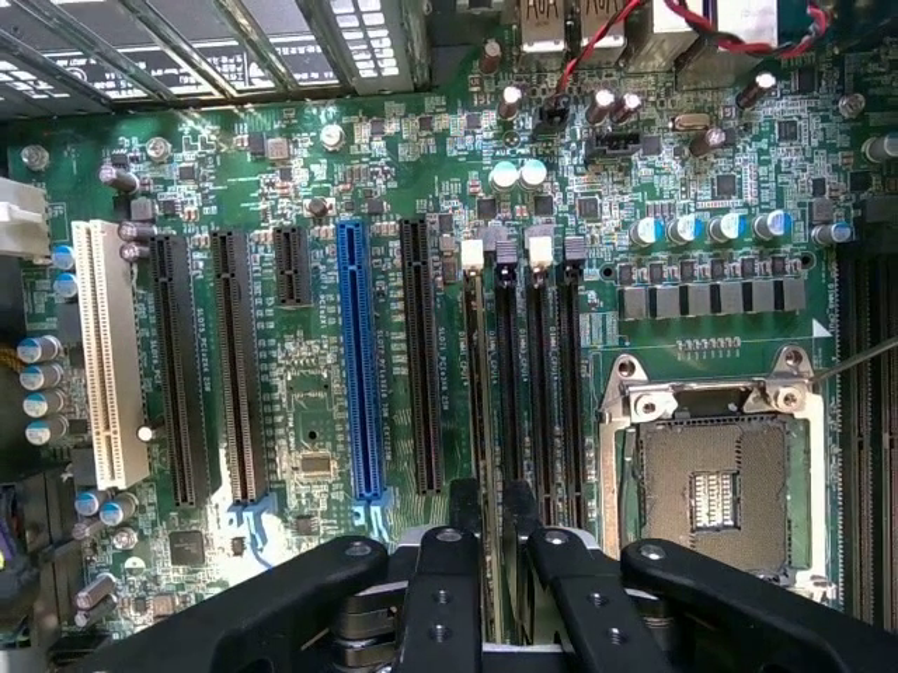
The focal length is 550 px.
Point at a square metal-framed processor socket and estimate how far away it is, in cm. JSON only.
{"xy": [716, 478], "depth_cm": 18.8}
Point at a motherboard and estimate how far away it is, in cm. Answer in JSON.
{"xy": [310, 407], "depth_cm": 19.1}
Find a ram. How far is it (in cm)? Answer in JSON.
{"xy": [484, 407], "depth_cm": 18.6}
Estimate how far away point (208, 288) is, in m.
0.188
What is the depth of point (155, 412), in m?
0.192
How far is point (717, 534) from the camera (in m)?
0.189
